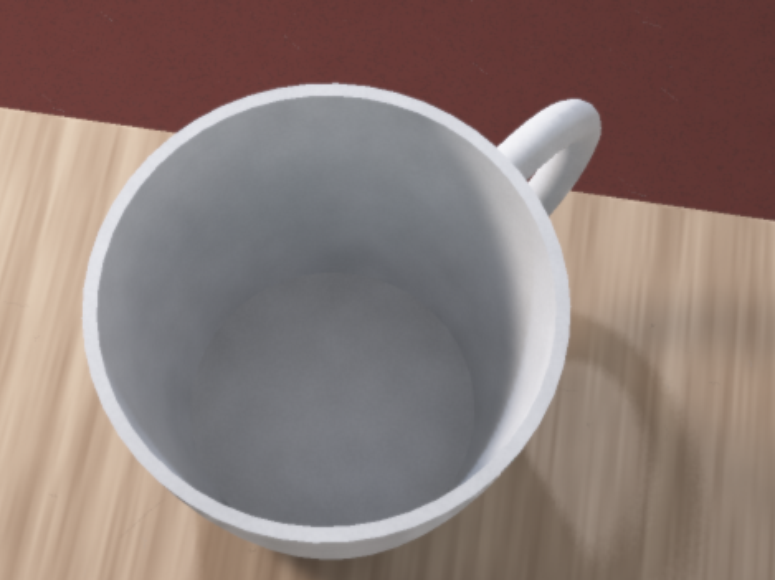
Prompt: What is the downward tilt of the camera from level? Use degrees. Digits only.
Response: 69

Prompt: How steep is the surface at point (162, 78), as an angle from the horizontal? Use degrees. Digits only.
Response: 0

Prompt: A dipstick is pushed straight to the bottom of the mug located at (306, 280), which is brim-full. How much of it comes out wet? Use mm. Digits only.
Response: 82

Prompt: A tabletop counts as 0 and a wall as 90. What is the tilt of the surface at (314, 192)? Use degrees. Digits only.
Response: 84

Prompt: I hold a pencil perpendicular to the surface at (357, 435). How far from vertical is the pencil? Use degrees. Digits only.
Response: 0

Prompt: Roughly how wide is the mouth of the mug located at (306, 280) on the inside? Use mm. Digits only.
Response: 92

